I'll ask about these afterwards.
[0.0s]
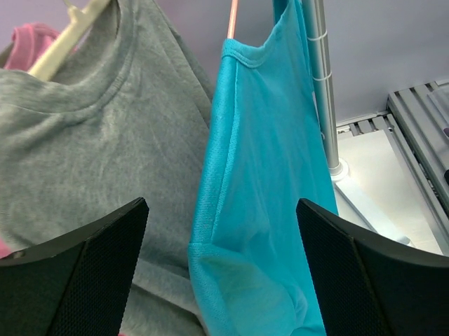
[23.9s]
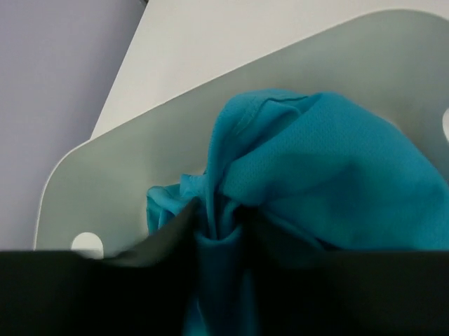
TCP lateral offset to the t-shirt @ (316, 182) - Right: 4.2 centimetres.
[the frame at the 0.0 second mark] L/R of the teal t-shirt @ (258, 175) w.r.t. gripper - Right.
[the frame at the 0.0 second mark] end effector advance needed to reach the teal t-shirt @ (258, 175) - 4.7 centimetres.
